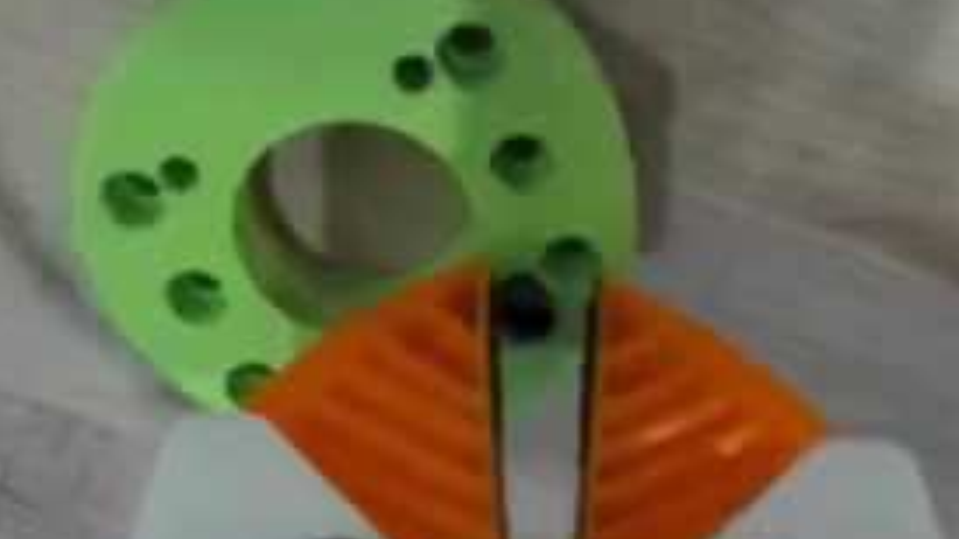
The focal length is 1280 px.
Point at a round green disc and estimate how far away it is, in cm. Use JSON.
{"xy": [355, 22], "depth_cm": 18.4}
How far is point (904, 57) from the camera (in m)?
0.208
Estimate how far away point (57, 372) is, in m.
0.236
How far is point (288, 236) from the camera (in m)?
0.219
